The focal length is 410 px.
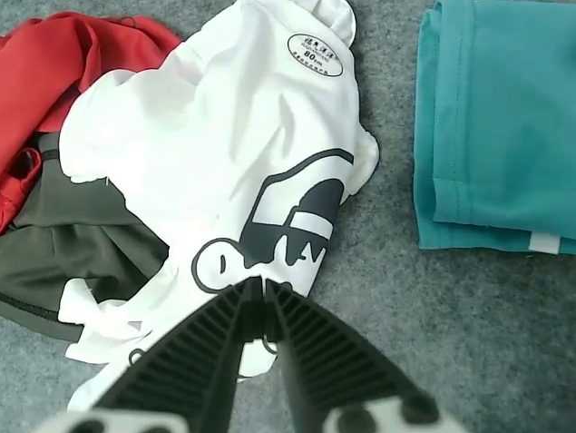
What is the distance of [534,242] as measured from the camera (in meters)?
0.221

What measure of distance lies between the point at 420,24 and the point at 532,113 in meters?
0.087

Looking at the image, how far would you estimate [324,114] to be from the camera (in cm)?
20.4

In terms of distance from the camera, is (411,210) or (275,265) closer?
(275,265)

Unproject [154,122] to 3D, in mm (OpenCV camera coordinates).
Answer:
(-60, -42, 184)

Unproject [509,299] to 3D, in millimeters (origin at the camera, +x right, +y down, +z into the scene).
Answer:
(123, 46, 228)

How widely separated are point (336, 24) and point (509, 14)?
9.6 cm

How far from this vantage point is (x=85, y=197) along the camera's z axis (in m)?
0.228

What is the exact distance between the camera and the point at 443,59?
0.228 meters

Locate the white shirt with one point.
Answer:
(226,162)

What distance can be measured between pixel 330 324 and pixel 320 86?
0.460ft

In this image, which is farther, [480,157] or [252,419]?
[252,419]

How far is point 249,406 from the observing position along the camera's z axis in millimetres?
248

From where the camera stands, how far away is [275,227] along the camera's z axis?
0.198 m

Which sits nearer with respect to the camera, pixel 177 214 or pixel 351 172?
pixel 177 214

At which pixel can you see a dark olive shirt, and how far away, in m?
[72, 245], 0.241 m

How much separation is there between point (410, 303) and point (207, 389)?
0.578ft

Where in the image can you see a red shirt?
(72, 54)

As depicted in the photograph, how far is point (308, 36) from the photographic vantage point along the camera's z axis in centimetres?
22.0

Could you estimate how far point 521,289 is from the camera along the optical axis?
22.8 centimetres
